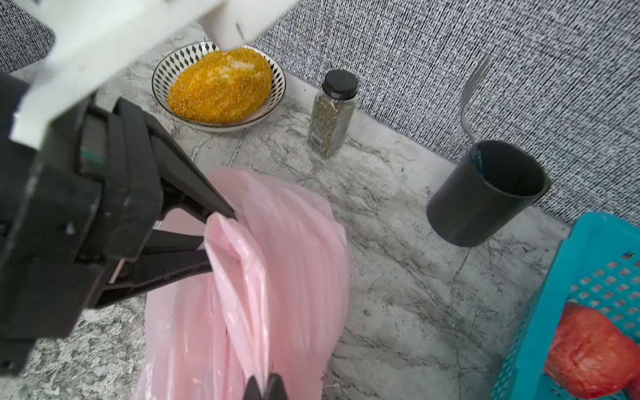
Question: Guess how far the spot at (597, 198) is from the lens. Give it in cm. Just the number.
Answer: 48.5

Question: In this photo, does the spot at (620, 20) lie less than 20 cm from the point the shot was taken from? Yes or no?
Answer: No

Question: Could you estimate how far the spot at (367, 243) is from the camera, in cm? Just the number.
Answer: 41.0

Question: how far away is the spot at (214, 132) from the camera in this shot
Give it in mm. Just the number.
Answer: 439

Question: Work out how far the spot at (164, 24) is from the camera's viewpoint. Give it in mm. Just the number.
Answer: 82

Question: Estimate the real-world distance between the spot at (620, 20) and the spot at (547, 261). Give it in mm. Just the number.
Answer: 253

